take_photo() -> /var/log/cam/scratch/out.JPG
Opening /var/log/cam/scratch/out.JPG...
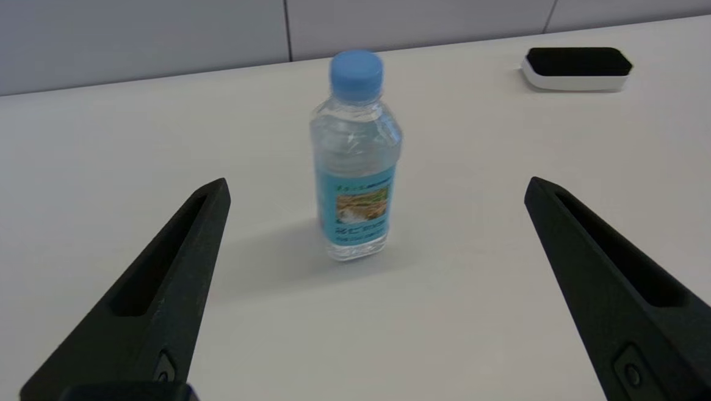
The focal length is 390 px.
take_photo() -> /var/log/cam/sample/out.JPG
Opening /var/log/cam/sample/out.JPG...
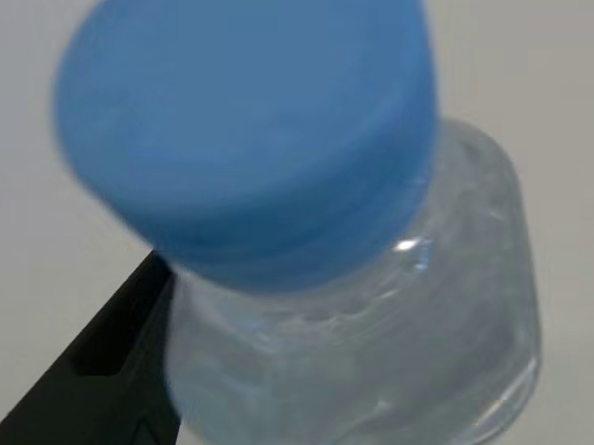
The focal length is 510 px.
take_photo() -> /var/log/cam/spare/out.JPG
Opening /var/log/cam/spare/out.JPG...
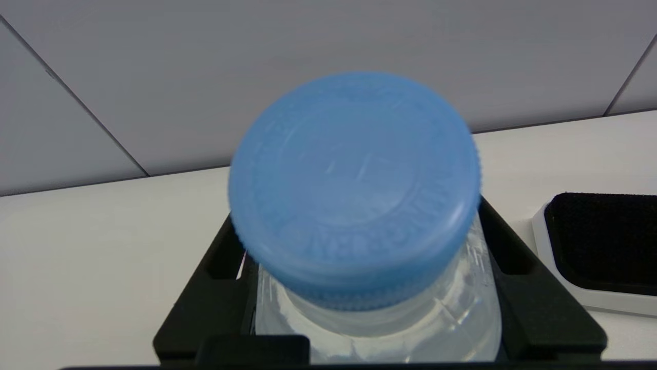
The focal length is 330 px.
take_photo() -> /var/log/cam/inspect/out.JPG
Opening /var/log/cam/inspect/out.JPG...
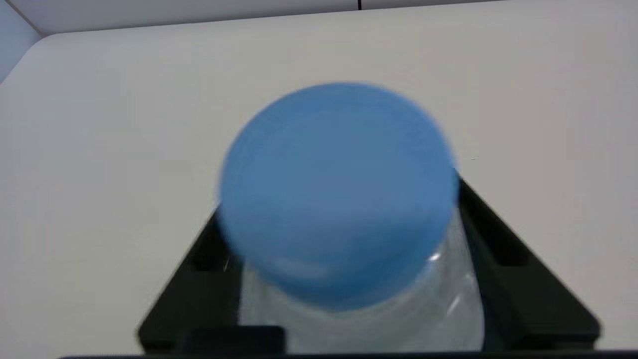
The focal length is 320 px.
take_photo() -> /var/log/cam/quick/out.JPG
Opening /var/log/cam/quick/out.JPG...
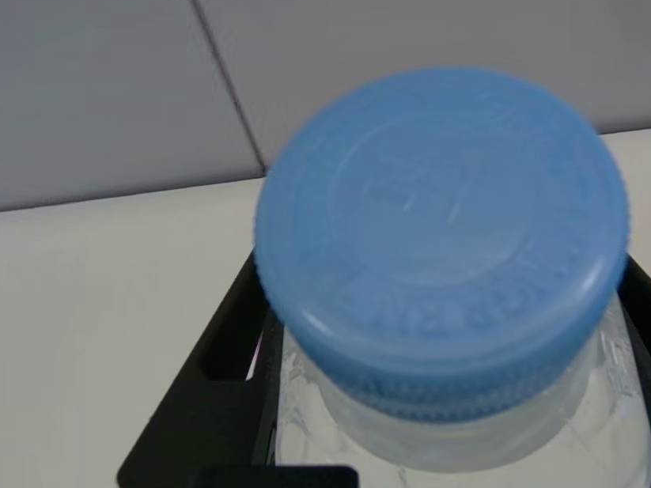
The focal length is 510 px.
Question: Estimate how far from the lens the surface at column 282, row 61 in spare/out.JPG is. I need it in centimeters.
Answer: 22

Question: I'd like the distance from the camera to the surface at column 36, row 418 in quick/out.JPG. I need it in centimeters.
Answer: 33

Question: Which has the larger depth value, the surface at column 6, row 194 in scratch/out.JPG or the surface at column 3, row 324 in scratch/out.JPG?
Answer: surface at column 6, row 194 in scratch/out.JPG

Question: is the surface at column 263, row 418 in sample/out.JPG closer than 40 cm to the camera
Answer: Yes.

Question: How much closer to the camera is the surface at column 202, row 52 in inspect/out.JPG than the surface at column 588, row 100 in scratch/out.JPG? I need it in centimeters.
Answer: 16

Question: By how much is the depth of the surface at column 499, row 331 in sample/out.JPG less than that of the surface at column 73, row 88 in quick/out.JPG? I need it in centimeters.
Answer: 18

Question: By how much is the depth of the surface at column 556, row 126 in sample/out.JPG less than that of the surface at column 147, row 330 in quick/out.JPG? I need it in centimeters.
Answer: 13

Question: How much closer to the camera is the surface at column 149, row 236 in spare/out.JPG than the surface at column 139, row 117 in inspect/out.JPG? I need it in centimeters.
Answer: 5

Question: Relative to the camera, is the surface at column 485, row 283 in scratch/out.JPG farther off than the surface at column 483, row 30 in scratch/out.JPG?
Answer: No.

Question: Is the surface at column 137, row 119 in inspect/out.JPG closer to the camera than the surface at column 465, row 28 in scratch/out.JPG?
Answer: Yes.

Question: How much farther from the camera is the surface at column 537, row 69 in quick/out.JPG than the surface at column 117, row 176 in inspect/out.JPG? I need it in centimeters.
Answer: 6

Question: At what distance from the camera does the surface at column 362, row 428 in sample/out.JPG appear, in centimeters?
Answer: 17

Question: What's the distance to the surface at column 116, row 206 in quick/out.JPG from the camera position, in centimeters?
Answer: 44

